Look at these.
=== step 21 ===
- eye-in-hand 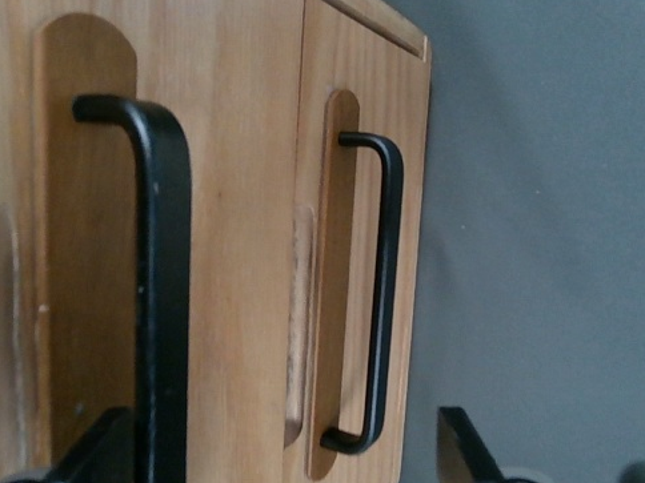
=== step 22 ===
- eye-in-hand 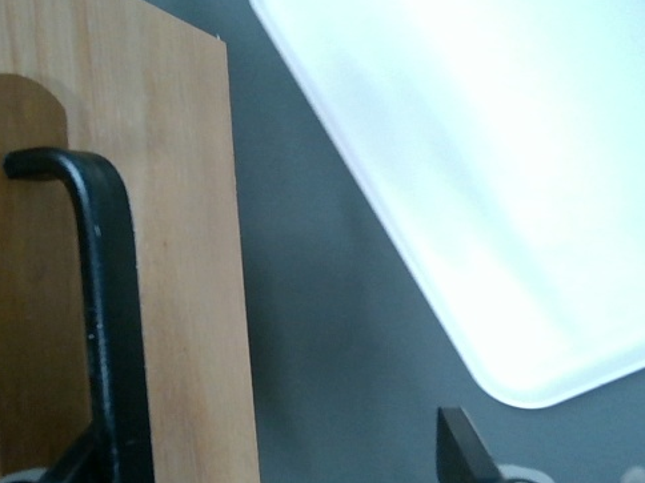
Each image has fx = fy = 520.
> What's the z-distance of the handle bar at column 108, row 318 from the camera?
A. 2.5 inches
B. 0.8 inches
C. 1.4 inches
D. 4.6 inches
D. 4.6 inches
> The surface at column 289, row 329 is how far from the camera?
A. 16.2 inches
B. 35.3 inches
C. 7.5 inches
A. 16.2 inches
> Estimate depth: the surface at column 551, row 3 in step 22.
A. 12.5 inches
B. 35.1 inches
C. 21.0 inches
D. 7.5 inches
A. 12.5 inches
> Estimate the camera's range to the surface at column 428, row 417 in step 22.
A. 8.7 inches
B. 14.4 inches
B. 14.4 inches
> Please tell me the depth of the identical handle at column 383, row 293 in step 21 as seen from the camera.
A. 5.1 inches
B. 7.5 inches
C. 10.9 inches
C. 10.9 inches
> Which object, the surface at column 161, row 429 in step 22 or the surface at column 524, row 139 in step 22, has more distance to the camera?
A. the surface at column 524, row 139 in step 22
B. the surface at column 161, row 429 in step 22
A. the surface at column 524, row 139 in step 22
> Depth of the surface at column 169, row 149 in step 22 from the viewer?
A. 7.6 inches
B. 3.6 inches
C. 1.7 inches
A. 7.6 inches
